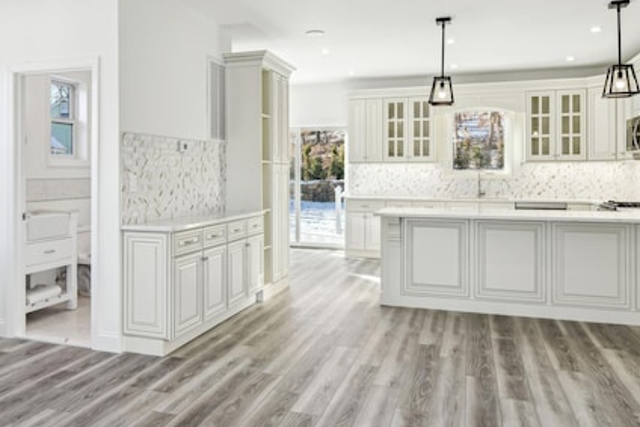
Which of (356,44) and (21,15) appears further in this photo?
(356,44)

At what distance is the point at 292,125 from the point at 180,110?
4933 mm

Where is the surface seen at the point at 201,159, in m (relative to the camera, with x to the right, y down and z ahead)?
(-1.14, -0.52, 5.40)

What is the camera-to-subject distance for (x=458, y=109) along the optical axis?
8.64m

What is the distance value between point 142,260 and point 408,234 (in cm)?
267

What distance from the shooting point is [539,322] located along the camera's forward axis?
5.31 meters

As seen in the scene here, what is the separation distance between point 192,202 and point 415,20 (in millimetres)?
2830

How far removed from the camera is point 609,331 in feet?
16.7

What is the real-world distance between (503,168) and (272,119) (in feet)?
13.7

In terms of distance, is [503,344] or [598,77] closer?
[503,344]

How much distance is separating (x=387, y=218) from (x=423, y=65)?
3379mm

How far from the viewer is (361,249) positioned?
29.3ft

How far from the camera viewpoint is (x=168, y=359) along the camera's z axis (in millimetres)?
4011

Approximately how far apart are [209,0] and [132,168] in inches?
67.1

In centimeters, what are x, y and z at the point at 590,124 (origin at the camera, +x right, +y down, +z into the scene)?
(372, -125, 828)

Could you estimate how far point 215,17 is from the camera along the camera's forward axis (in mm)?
5386

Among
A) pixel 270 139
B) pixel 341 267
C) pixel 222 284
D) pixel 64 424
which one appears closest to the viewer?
pixel 64 424

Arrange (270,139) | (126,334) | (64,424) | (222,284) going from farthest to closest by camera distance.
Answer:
(270,139), (222,284), (126,334), (64,424)

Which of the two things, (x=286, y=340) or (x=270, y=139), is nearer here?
(x=286, y=340)

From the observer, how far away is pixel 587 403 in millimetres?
3481

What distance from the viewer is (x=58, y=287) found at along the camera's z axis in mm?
5199

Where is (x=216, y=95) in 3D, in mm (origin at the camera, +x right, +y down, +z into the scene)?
(-1049, -1194, 5672)

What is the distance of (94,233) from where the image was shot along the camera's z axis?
13.6 feet
